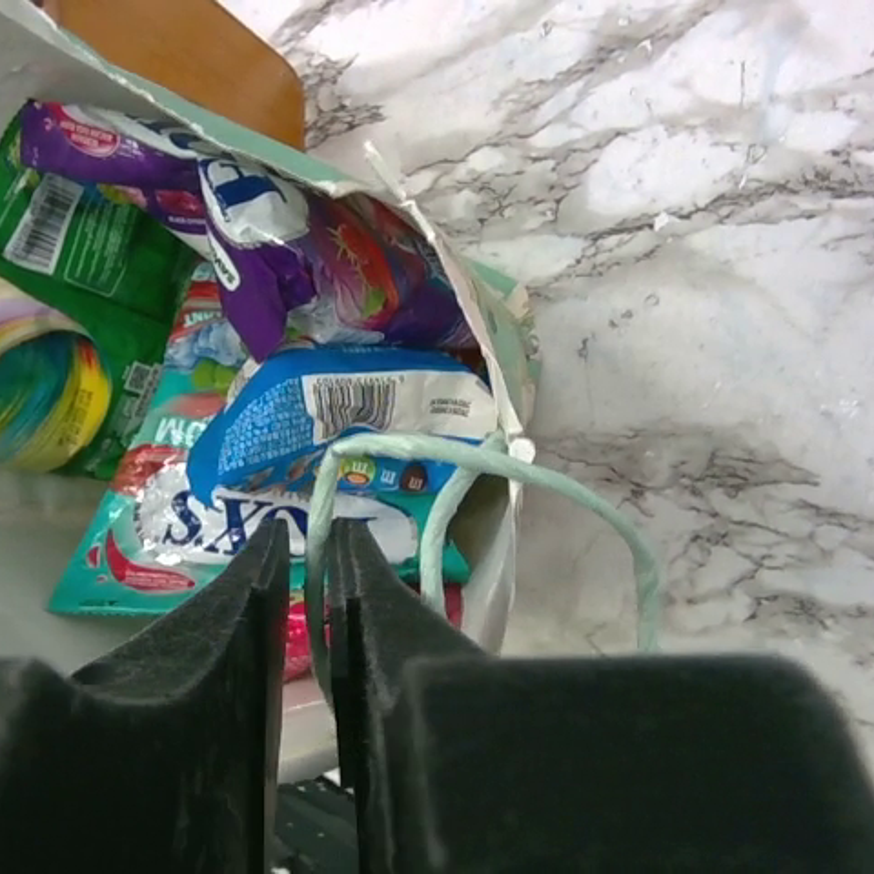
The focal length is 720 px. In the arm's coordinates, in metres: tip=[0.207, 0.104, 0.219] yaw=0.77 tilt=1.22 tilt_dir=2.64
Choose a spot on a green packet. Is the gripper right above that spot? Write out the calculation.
Green packet: at (39, 228)
Going straight down, the gripper lands at: (624, 565)
Gap right in the image ≈ -0.118 m
Gap up in the image ≈ 0.109 m
Image right, in the arm's axes = (cos(yaw), sin(yaw)) = (cos(0.77), sin(0.77)) = (0.718, 0.696)
Image up, in the arm's axes = (-sin(yaw), cos(yaw)) = (-0.696, 0.718)
Move = gap right * image right + gap up * image up = -0.118 * (0.718, 0.696) + 0.109 * (-0.696, 0.718) = (-0.161, -0.004) m
Target = tip + move = (0.207, 0.104) + (-0.161, -0.004) = (0.046, 0.100) m
Length of the move = sqrt((-0.161)^2 + (-0.004)^2) = 0.161 m
Lined up (within 0.02 m)? 0.161 >= 0.02, so no
